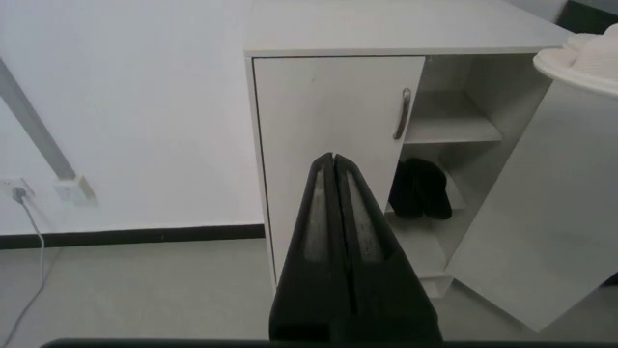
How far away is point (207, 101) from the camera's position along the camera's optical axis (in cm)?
84.8

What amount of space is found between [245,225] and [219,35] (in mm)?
676

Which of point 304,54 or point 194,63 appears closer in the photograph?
point 304,54

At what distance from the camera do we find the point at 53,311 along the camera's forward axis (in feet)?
3.36

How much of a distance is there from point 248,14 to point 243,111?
0.809ft

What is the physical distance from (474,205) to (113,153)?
1042 millimetres

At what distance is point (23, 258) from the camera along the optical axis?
1146 mm

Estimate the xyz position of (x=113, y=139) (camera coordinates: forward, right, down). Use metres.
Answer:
(0.905, -0.559, -0.111)

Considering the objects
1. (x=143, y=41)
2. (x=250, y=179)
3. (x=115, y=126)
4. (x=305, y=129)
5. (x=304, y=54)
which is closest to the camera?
(x=304, y=54)

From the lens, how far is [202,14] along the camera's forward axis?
2.366 ft

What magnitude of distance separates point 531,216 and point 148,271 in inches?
46.58

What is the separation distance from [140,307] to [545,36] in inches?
50.29

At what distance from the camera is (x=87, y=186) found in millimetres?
1008

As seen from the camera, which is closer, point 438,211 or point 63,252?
point 438,211

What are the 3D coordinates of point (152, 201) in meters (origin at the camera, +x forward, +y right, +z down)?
(1.074, -0.529, 0.081)

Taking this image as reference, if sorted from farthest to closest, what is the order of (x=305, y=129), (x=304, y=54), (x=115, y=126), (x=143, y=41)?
(x=115, y=126) → (x=143, y=41) → (x=305, y=129) → (x=304, y=54)

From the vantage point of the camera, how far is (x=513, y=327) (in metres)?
1.02

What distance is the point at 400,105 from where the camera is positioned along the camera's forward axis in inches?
21.69

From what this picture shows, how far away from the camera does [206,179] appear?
1.03 m

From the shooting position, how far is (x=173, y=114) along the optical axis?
0.87 m

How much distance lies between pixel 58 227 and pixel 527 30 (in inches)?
58.33

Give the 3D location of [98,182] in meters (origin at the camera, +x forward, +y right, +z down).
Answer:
(1.001, -0.667, 0.013)

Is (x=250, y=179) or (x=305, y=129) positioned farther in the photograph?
(x=250, y=179)
